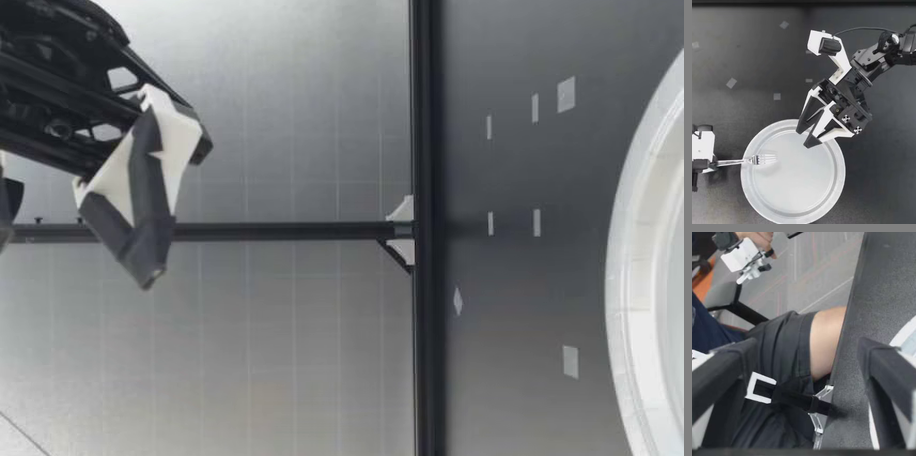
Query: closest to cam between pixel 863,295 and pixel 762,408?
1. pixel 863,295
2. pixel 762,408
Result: 1
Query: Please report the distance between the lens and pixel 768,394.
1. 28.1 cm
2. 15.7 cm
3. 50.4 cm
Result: 3
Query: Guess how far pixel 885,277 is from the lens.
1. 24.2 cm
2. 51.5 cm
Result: 2
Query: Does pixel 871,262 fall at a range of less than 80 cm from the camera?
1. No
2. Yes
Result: 2
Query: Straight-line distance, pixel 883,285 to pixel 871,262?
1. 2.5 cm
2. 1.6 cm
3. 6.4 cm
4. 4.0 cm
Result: 3
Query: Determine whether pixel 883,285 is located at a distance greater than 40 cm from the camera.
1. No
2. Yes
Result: 2
